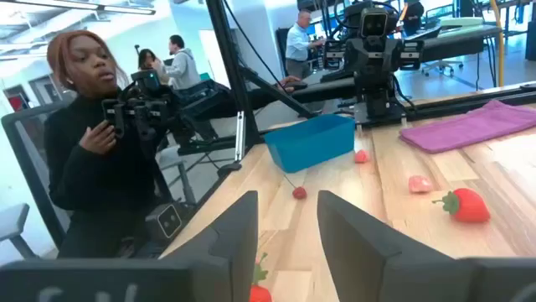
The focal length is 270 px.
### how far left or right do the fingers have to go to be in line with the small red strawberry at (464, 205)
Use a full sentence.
Lining my fingers up with the small red strawberry at (464, 205) takes a sideways move of 0.224 m to the right.

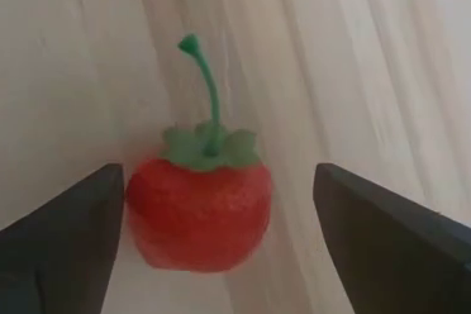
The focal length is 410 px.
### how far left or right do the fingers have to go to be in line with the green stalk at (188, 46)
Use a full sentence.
Lining my fingers up with the green stalk at (188, 46) takes a sideways move of 0.010 m to the left.

